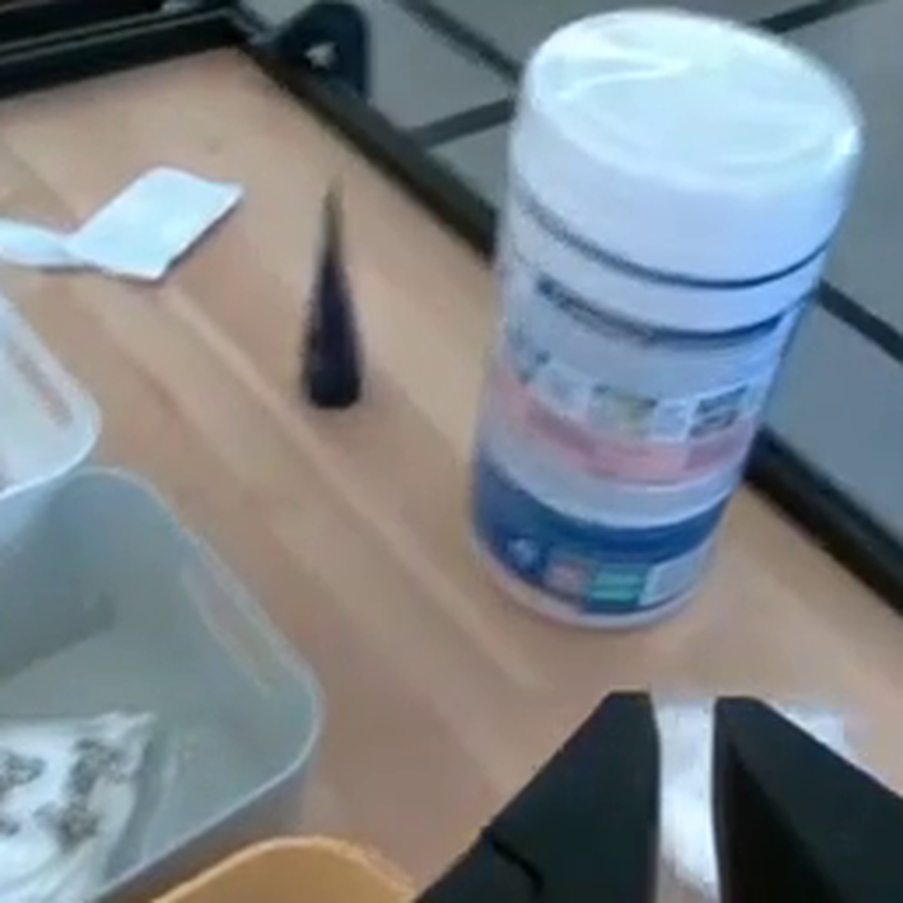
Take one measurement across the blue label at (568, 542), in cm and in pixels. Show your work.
True span ~ 9.3 cm
Edges: (474, 523), (701, 569)
Span in the image = sqrt((701 - 474)**2 + (569 - 523)**2) = 232 px
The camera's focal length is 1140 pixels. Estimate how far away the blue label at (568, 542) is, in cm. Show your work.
Depth = focal length * true span / span in the image = 1140 * 9.3 / 232 = 45.7 cm
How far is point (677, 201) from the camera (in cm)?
31.7
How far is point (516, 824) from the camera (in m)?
0.076
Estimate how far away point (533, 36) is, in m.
2.557
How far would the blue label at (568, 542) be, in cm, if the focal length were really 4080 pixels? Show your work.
Depth = focal length * true span / span in the image = 4080 * 9.3 / 232 = 163.6 cm
